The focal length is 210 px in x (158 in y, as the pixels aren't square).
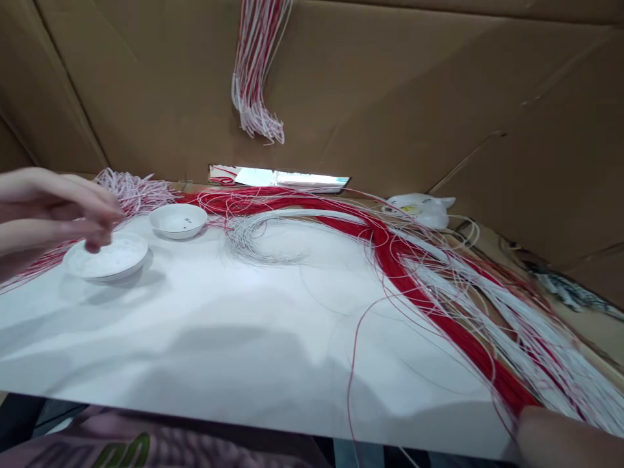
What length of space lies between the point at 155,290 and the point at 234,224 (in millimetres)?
236

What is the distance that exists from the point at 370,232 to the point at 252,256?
0.295m

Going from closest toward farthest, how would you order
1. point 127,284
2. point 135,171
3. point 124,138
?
point 127,284, point 124,138, point 135,171

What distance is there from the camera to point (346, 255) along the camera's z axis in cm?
47.5

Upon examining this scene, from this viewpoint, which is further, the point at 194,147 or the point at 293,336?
the point at 194,147

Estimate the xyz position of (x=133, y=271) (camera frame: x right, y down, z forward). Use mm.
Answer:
(-289, 86, 269)

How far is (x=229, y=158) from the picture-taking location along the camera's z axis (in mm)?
504

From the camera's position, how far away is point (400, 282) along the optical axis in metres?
0.457

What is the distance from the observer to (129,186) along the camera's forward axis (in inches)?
13.63

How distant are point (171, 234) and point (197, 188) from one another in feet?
0.814

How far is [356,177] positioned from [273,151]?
25.4 centimetres

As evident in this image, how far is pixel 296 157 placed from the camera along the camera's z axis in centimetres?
55.6

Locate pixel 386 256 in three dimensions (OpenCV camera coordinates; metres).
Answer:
(0.138, 0.060, 0.497)

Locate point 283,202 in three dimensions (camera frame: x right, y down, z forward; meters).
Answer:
(-0.076, -0.116, 0.573)

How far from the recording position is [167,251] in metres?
0.327

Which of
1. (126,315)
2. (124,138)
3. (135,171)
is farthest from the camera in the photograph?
(135,171)

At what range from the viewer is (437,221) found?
0.641m

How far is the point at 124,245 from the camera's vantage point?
27.0 cm

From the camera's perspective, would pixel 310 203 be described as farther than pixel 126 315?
Yes

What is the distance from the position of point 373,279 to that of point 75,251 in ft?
1.706

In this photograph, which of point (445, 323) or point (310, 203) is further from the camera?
point (310, 203)

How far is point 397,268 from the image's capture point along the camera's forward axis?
48.1 centimetres

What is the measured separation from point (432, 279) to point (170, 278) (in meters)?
0.472
